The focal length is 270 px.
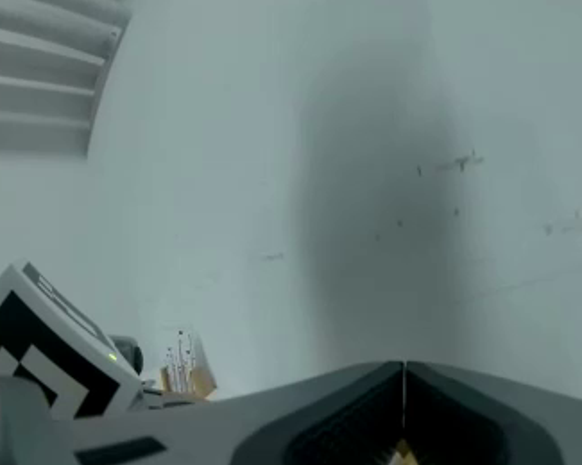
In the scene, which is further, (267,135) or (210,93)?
(210,93)

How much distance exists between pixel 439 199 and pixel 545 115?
0.130 meters

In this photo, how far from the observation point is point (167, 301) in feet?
2.075

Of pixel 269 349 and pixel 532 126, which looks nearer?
pixel 532 126

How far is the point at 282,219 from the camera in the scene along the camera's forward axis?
369mm

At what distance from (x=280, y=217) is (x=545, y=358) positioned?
35.0cm

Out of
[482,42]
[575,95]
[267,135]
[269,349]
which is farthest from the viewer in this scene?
[269,349]

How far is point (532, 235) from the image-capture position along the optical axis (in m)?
0.171

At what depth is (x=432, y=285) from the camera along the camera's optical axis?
0.791 ft

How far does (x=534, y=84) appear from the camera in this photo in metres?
0.156

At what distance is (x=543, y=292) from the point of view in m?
0.166

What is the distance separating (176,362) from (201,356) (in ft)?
0.204

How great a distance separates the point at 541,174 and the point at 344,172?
0.205 metres

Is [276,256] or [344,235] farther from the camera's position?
[276,256]

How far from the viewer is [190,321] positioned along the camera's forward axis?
569 mm

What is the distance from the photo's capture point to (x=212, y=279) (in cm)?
49.4

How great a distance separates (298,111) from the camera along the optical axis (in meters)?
0.338

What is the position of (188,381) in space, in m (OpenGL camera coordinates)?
(-0.221, -0.289, -0.535)

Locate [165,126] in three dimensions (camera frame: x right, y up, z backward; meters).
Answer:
(-0.276, 0.217, -0.584)

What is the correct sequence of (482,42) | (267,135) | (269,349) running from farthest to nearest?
(269,349)
(267,135)
(482,42)

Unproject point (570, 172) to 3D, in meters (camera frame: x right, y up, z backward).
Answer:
(0.228, 0.055, -0.143)

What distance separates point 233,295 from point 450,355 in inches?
13.30

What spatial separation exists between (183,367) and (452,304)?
535mm
